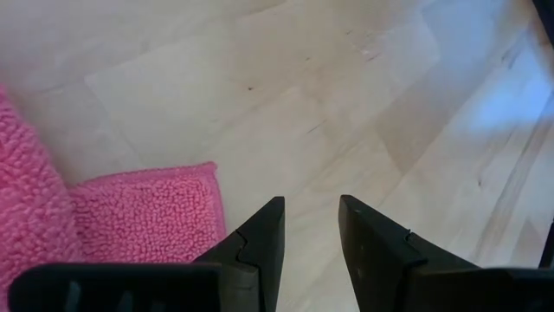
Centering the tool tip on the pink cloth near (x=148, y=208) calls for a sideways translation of 5.9 cm to the left.
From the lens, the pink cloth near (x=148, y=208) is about 10.4 cm away.
